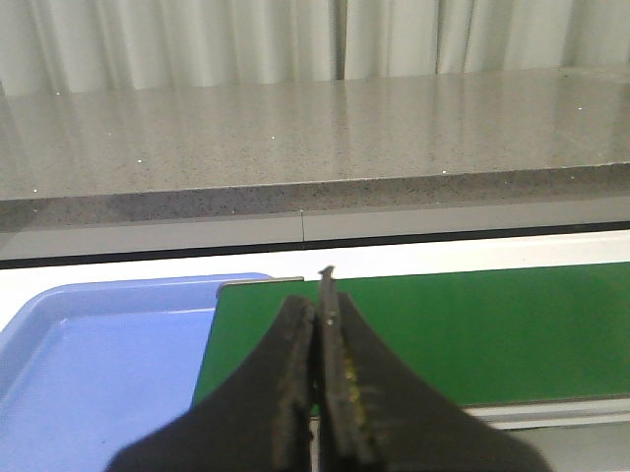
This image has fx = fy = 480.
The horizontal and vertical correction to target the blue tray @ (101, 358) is 193 millimetres left and 209 millimetres down.
